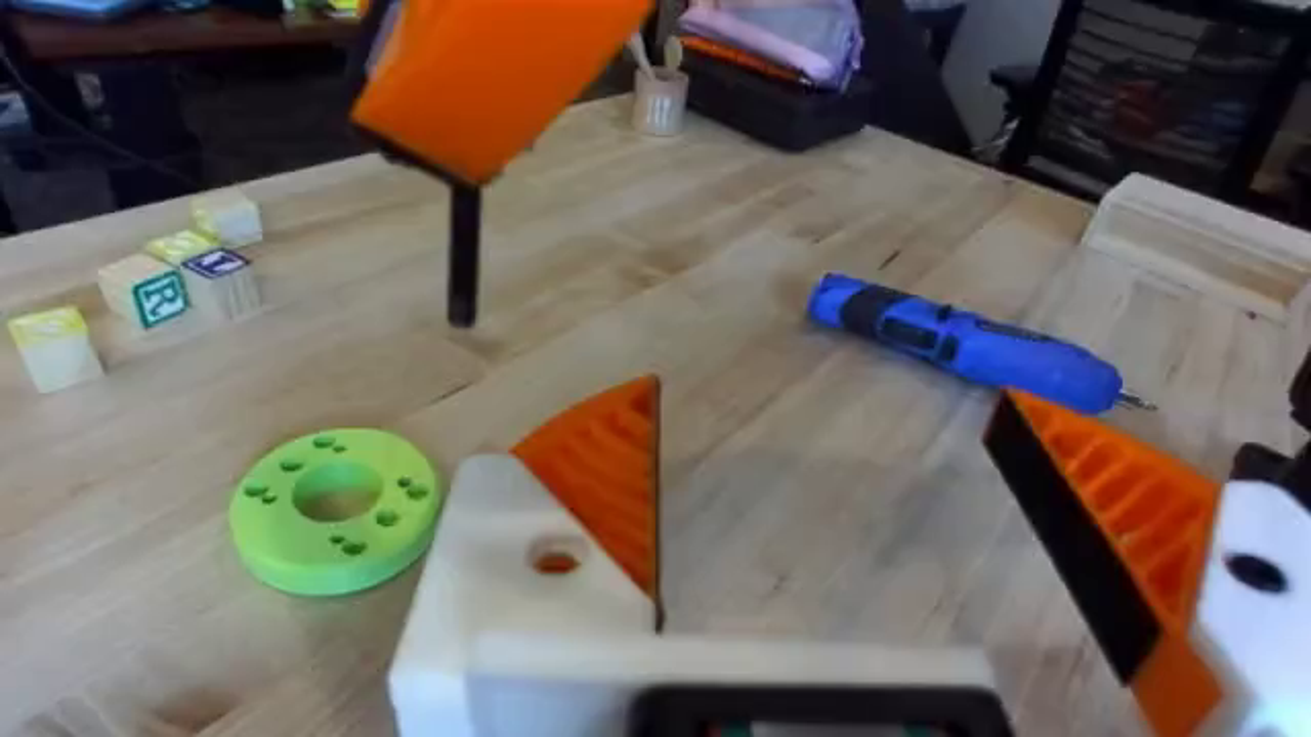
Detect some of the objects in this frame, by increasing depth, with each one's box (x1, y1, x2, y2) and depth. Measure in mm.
- green plastic disc: [229, 428, 445, 596], 358 mm
- wooden letter block: [8, 307, 102, 393], 393 mm
- wooden letter block: [98, 254, 188, 330], 441 mm
- wooden letter block: [182, 250, 260, 319], 457 mm
- wooden letter block: [145, 229, 219, 266], 471 mm
- blue electric screwdriver: [807, 274, 1155, 414], 500 mm
- wooden letter block: [193, 188, 262, 250], 526 mm
- black storage box: [682, 49, 875, 151], 834 mm
- black mesh chair: [1000, 0, 1311, 203], 1476 mm

